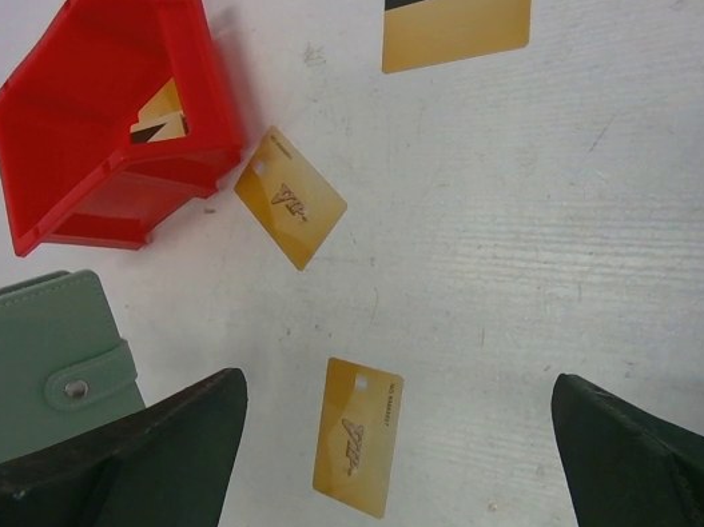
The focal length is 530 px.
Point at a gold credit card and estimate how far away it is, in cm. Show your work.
Pixel: (362, 394)
Endpoints: (347, 503), (366, 367)
Span in pixels = √((366 - 347)² + (503 - 367)²) = 137 px
Actual span ≈ 8.4 cm
Depth = focal length × actual span / span in pixels = 530 × 8.4 / 137 = 32.5 cm
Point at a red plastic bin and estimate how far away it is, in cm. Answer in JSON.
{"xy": [80, 100], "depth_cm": 38.7}
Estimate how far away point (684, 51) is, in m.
0.22
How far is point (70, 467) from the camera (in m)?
0.08
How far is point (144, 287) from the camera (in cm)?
41.3
